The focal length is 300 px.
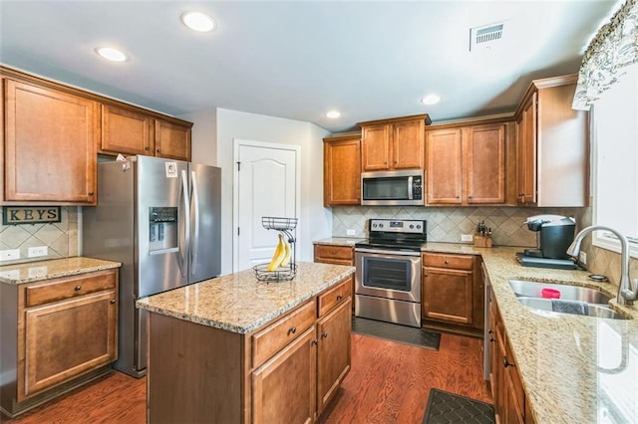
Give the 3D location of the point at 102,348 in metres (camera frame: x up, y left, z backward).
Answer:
(-1.06, 1.67, -2.30)

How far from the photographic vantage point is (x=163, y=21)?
1704mm

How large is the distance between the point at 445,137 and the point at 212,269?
288 centimetres

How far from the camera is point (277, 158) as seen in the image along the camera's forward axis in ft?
11.6

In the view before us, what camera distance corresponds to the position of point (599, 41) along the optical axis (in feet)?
5.46

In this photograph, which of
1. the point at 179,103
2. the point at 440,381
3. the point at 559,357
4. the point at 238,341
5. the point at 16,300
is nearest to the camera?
the point at 559,357

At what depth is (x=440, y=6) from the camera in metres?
1.57

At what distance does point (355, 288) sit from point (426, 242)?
104 centimetres

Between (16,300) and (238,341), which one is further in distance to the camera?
(16,300)

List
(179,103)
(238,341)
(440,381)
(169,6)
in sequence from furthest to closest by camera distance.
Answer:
(179,103), (440,381), (169,6), (238,341)

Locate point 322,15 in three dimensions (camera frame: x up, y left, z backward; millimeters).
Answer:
(1086, -19, -1650)

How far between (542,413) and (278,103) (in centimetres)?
297

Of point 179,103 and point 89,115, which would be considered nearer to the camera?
point 89,115

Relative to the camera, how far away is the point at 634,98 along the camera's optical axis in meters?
1.66

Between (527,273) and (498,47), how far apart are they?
4.94 feet

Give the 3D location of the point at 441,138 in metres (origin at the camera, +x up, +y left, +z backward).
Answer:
(0.84, -1.40, -3.42)

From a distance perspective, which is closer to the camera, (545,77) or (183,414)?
(183,414)

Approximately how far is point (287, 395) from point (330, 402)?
787 millimetres

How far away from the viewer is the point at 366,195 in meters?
3.73

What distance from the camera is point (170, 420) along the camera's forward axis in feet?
4.36

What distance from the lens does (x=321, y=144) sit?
4020 millimetres

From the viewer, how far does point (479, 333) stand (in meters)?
3.04

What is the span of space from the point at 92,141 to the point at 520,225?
4273 mm
